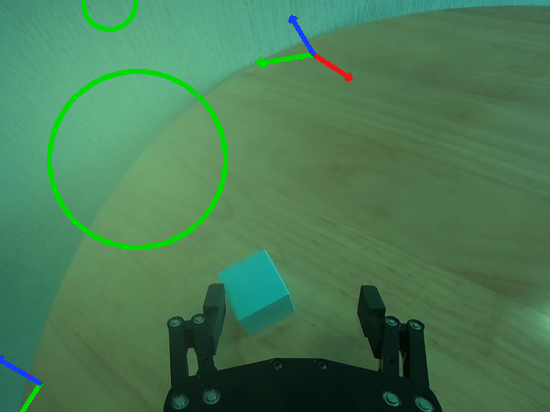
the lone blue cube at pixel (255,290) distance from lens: 18 cm
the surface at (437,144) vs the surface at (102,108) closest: the surface at (437,144)
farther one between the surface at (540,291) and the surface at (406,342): the surface at (540,291)
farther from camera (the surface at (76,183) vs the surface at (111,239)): the surface at (76,183)
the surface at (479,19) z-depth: 32 cm
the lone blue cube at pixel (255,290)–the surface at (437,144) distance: 17 cm
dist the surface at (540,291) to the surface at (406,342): 11 cm
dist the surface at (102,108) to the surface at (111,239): 13 cm
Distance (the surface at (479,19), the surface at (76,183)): 43 cm
